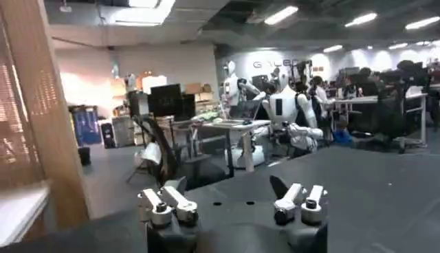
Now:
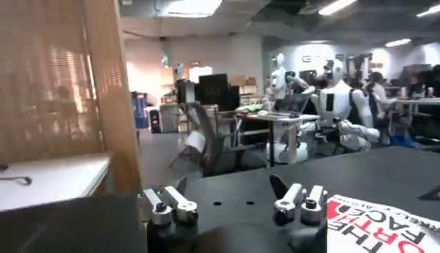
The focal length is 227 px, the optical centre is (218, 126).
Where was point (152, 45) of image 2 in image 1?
[99, 55]
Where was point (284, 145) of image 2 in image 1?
[241, 150]
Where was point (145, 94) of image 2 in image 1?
[95, 107]
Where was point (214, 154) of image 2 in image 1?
[171, 166]
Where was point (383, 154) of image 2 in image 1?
[323, 155]
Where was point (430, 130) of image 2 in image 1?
[363, 126]
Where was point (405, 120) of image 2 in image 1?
[343, 118]
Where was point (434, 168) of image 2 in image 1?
[362, 164]
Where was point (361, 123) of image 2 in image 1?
[307, 124]
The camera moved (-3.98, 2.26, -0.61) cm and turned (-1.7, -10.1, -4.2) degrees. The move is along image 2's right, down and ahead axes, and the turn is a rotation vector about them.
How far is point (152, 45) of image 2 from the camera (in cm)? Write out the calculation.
Same point in image 1: (99, 55)
Lens distortion: small
Without the rotation = (99, 55) rotated by (1.7, 10.1, 4.2) degrees = (150, 46)
Disparity in x = 150 - 152 = -2 px, too small to triangulate
Depth by eye ≈ 630.3 cm
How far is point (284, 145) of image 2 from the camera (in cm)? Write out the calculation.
Same point in image 1: (241, 150)
Lens distortion: small
Without the rotation = (241, 150) rotated by (1.7, 10.1, 4.2) degrees = (281, 147)
Disparity in x = 281 - 284 = -3 px, too small to triangulate
Depth by eye ≈ 328.4 cm
